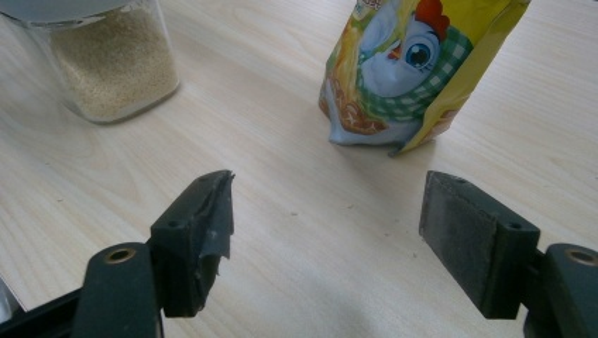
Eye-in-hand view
Query: Which is farther away in this picture, point [363, 30] or point [325, 288]?
Result: point [363, 30]
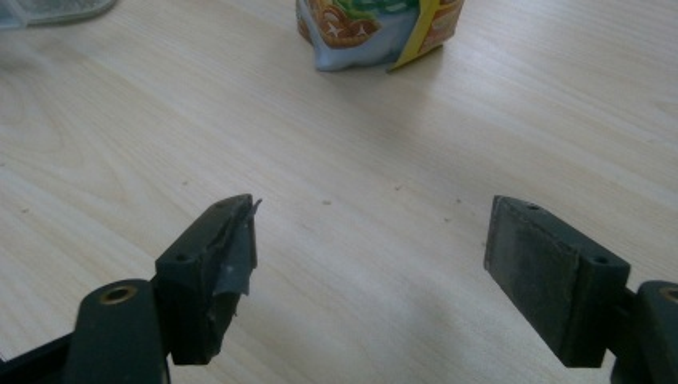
Query: Which is farther away in this picture, point [654, 319] or point [458, 309]?
Result: point [458, 309]
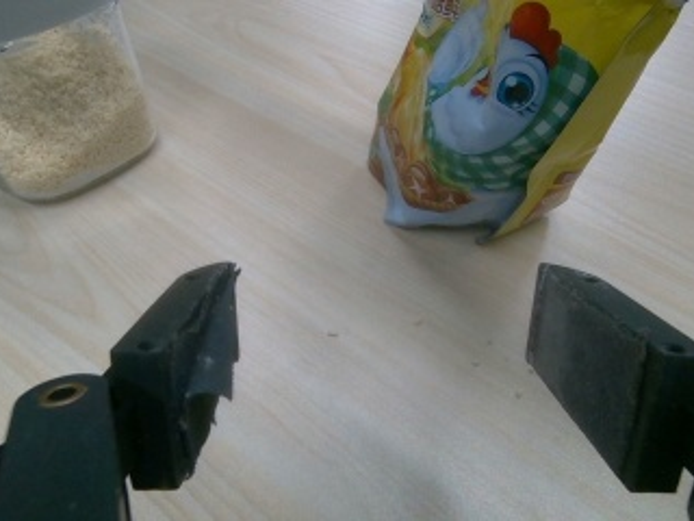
Query: Which is farther away in this picture, point [27, 422] or point [215, 185]?
Result: point [215, 185]
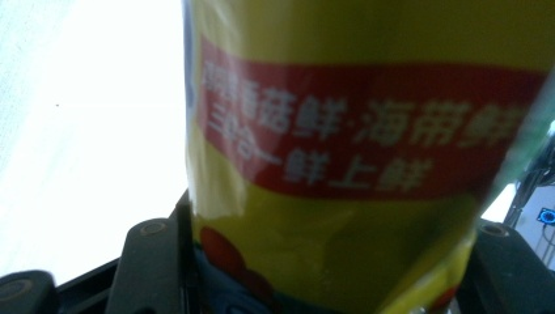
Query: Which is farther away in this picture, point [494, 237] or point [18, 113]?
Result: point [18, 113]
